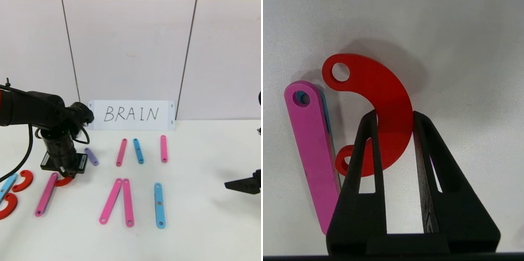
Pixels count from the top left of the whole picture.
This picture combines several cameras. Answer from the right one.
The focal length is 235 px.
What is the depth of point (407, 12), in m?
0.111
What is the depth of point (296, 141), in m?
0.144
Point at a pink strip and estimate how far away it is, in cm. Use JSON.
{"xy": [312, 145], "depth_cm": 14.5}
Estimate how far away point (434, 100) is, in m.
0.132
